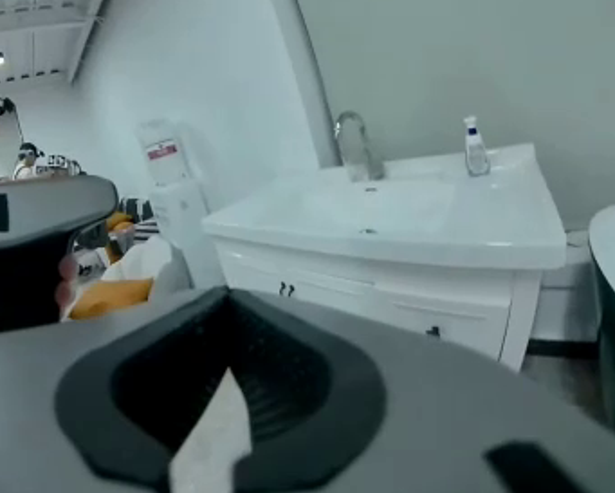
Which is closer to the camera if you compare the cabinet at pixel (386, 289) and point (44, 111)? The cabinet at pixel (386, 289).
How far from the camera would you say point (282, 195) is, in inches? Approx. 42.7 in.
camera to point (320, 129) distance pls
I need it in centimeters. Approx. 113.9 cm.
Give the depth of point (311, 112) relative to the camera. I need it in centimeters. Approx. 108.6 cm.
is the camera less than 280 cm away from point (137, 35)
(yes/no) Yes.
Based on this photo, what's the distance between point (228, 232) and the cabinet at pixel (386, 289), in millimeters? Approx. 534 mm.
